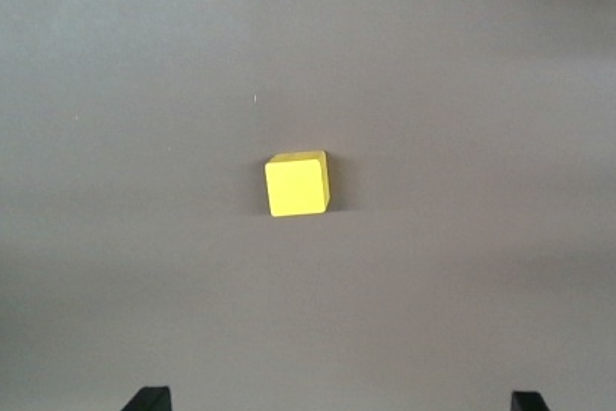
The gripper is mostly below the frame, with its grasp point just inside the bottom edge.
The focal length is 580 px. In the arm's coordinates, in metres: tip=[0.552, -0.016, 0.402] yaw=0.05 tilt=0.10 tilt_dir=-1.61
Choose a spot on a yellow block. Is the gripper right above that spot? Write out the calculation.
Yellow block: at (296, 177)
Spot straight below the gripper: (372, 169)
Offset right in the image ≈ -0.066 m
Offset up in the image ≈ 0.002 m
Image right, in the arm's axes = (cos(yaw), sin(yaw)) = (cos(0.05), sin(0.05)) = (0.999, 0.050)
Image up, in the arm's axes = (-sin(yaw), cos(yaw)) = (-0.050, 0.999)
Move = offset right × image right + offset up × image up = -0.066 × (0.999, 0.050) + 0.002 × (-0.050, 0.999) = (-0.066, -0.001) m
Target = tip + move = (0.552, -0.016) + (-0.066, -0.001) = (0.486, -0.017) m
Length of the move = √((-0.066)² + (-0.001)²) = 0.066 m
Lined up (within 0.02 m)? 0.066 ≥ 0.02, so no
